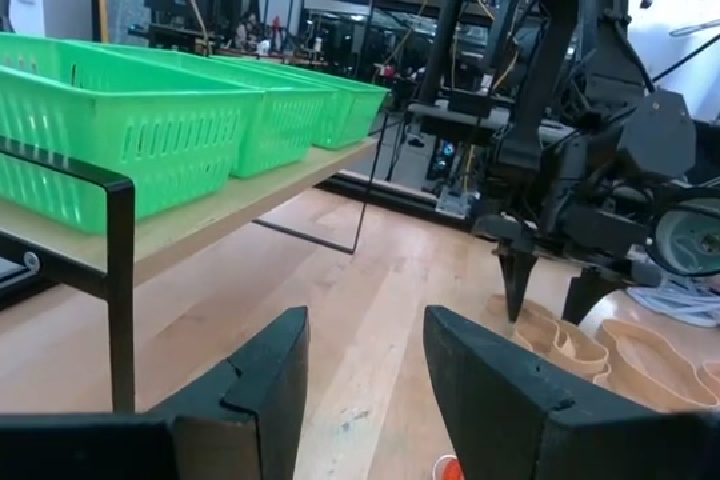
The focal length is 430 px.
the basket at <131, 115> L/R: left
TCP to the basket at <131, 115> along tool axis: 0.059 meters
